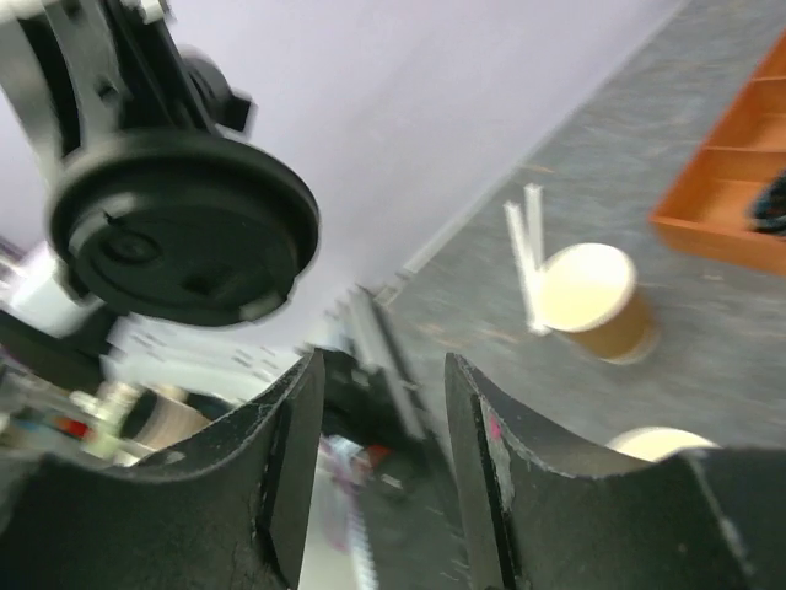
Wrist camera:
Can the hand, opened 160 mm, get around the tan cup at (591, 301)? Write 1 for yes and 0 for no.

1

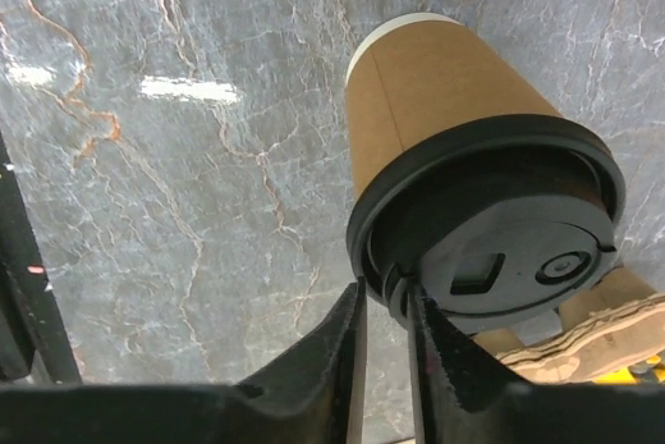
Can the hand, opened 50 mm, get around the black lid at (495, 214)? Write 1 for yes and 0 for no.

0

